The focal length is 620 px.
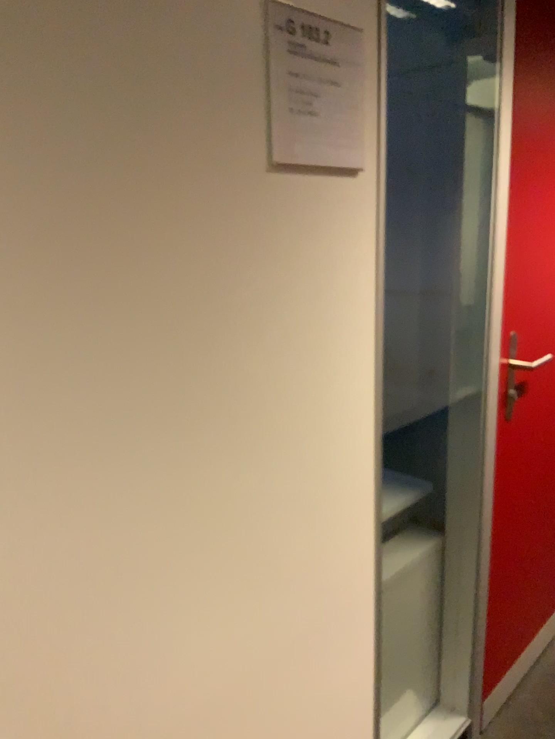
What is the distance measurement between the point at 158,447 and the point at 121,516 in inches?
3.7

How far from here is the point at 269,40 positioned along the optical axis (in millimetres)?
841

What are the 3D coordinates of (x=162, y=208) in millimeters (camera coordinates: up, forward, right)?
(185, 750, -137)

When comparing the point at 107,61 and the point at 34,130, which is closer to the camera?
the point at 34,130

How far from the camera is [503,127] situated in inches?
55.2

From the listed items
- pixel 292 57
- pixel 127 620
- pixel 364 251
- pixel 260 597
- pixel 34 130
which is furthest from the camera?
pixel 364 251

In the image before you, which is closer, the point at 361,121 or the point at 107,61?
the point at 107,61

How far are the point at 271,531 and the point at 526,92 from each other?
117cm

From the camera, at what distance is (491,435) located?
1.58 metres

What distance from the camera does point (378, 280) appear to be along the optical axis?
114 centimetres

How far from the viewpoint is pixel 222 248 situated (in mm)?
830

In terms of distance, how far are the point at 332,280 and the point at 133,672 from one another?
2.10 ft

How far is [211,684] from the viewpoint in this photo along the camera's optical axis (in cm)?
92

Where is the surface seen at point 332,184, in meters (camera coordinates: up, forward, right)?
(0.28, 0.99, 0.09)

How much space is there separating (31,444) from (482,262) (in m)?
1.13

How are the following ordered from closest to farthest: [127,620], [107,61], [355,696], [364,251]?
[107,61], [127,620], [364,251], [355,696]

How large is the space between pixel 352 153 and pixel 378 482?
2.26ft

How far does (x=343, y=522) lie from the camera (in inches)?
44.4

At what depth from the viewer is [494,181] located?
4.65ft

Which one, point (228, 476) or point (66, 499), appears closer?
point (66, 499)

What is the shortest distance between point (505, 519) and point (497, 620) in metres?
0.37

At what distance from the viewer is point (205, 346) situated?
830mm

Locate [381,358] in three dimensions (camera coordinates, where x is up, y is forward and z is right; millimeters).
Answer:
(13, 2406, 405)
